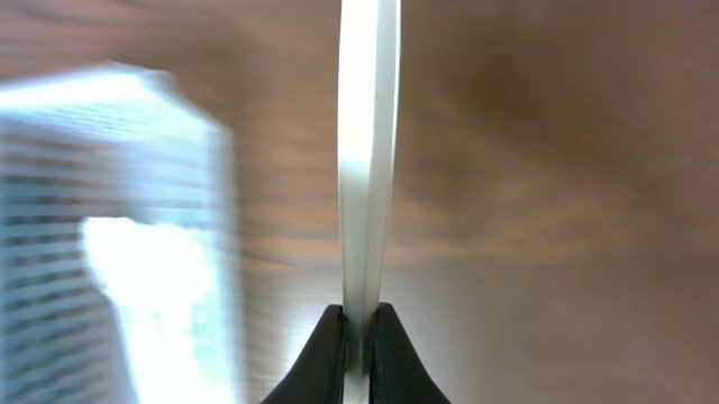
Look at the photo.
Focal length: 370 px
Operator: Camera-to-pixel (630, 149) range? (in m) Format: JSON
Robot: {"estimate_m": 0.24}
Operator: Tell me if pixel (226, 327) is farther away than pixel (626, 145). Format: JSON
Robot: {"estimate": true}
Operator: How far away does pixel (105, 333) sit from the point where this was shot? (in m) Format: JSON
Robot: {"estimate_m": 0.29}
Operator: How far away from the viewer does pixel (99, 93) sit? (in m) Format: JSON
Robot: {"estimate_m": 0.30}
